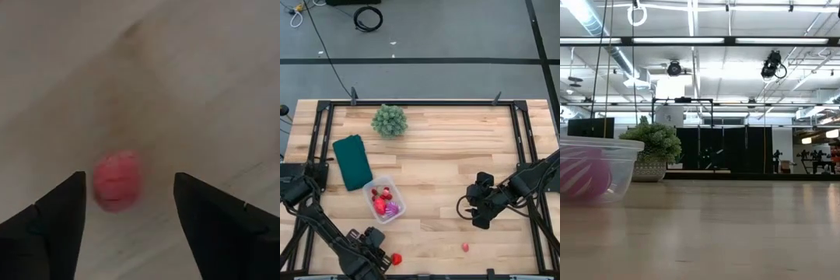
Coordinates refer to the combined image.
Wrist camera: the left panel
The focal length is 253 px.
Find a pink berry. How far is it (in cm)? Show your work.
Location: (117, 181)
Endpoints: (117, 152), (117, 211)
Size in the image = 211 − 152 = 59 px
Actual size ≈ 2.7 cm
Distance from the camera = focal length × actual size ÷ size in the image = 253 × 2.7 ÷ 59 = 11.6 cm
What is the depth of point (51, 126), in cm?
12.1
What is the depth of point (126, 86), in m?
0.12
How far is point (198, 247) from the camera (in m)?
0.08
